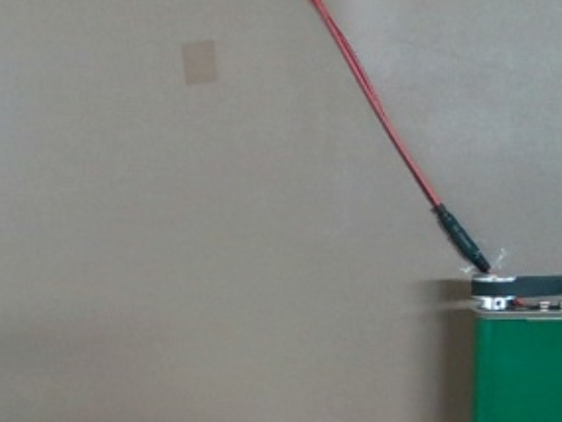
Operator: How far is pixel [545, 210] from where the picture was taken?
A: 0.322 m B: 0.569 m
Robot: B
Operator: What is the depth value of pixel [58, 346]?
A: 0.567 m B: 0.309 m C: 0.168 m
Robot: A
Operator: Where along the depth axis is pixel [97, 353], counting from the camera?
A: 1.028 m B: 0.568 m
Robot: B
